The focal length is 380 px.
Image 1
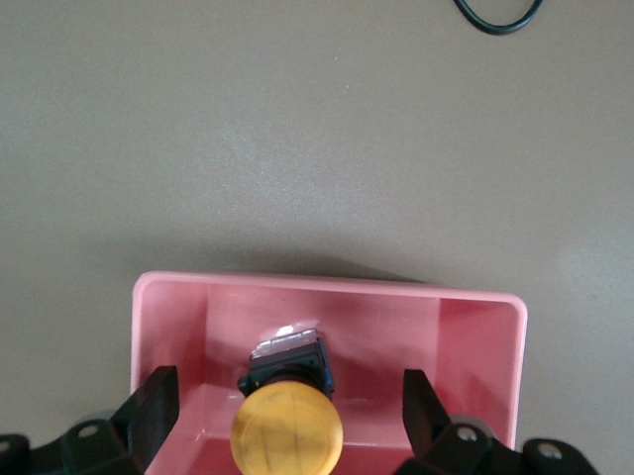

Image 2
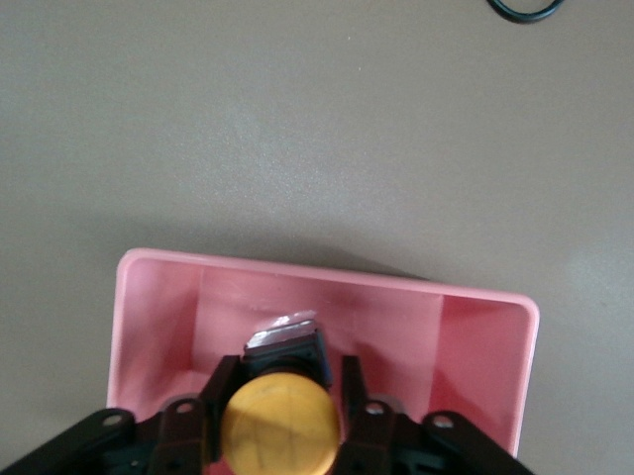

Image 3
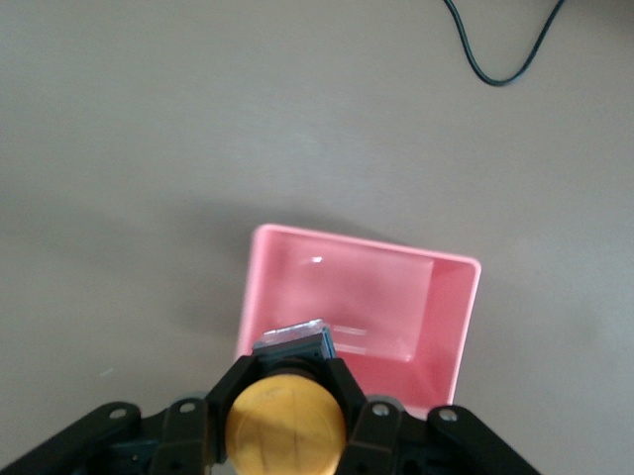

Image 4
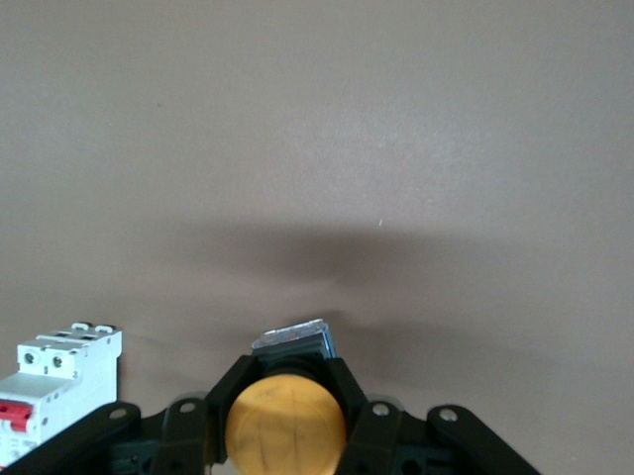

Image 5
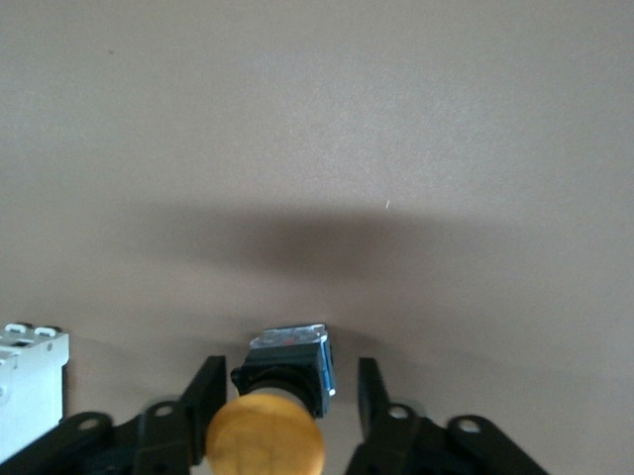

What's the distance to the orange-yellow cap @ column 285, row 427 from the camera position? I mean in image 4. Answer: Roughly 123 millimeters.
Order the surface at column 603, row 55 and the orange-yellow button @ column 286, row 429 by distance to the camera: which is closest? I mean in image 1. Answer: The orange-yellow button @ column 286, row 429.
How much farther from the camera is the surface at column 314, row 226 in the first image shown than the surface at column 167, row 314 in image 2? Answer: 46 millimeters.
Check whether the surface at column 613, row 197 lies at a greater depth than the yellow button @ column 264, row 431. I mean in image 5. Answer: Yep.
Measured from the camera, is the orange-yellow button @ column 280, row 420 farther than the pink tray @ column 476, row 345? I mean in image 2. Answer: Nope.
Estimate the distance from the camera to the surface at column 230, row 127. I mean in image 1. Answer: Roughly 205 millimeters.
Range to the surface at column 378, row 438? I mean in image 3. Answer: Roughly 98 millimeters.
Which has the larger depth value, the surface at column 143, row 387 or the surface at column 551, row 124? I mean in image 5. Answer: The surface at column 143, row 387.
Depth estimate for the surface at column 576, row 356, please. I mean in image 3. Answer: Roughly 322 millimeters.
